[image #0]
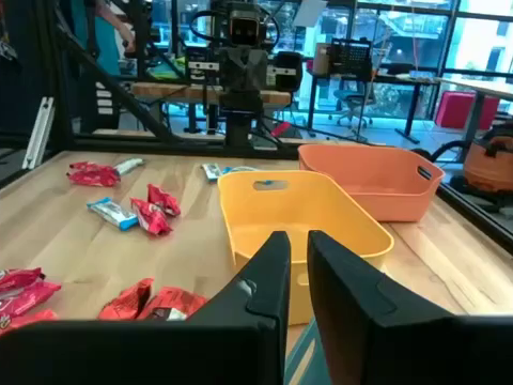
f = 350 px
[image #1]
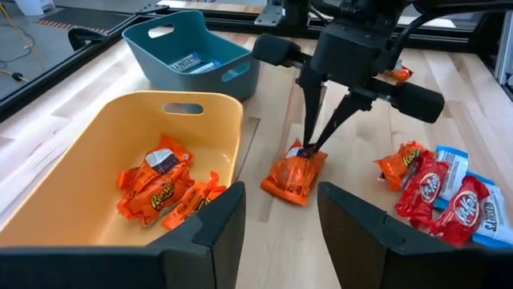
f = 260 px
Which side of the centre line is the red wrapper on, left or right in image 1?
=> right
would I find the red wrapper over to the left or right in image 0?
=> left
